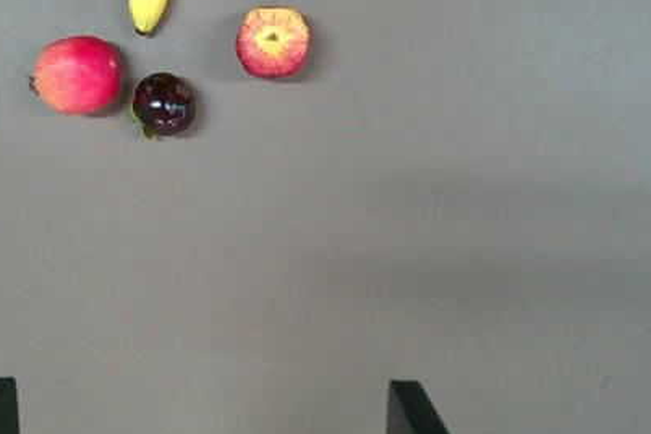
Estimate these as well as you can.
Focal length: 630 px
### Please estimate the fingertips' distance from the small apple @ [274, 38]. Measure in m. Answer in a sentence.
Distance from the claw tips to the small apple @ [274, 38] is estimated at 0.438 meters.

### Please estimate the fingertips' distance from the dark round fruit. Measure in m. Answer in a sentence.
Distance from the claw tips to the dark round fruit is estimated at 0.444 meters.

